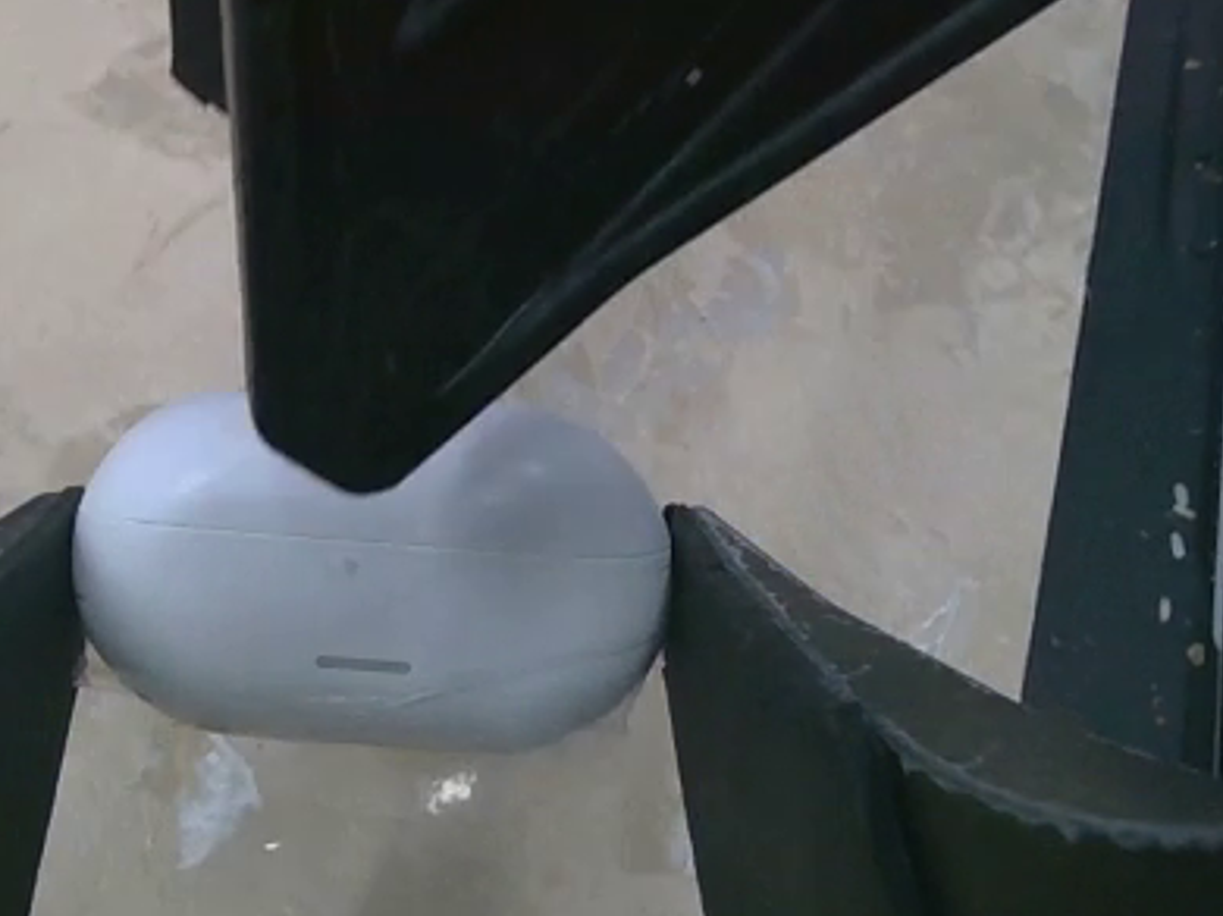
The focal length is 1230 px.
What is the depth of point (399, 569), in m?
0.13
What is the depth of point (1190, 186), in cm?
33.9
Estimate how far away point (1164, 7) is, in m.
0.39
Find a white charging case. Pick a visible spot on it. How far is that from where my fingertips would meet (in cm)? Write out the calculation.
Where the fingertips would meet: at (372, 553), depth: about 14.8 cm
White charging case: at (471, 607), depth: about 12.8 cm
Forward = object depth - fingertip depth = 12.8 - 14.8 = -2.0 cm
Right of the fingertips: about 1.1 cm
Down from the fingertips: about 0.2 cm
Total distance = sqrt(forward^2 + right^2 + down^2) = sqrt((-2.0)^2 + 1.1^2 + 0.2^2) = 2.3 cm
